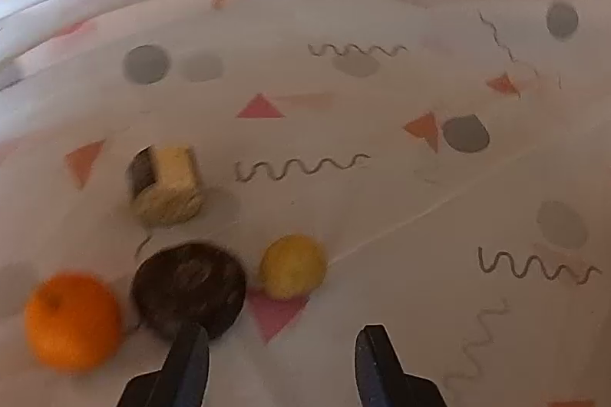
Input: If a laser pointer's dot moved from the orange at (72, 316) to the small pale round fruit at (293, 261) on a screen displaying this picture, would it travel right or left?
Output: Right.
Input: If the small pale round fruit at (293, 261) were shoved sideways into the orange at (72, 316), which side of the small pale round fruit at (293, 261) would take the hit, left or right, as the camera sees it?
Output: Left.
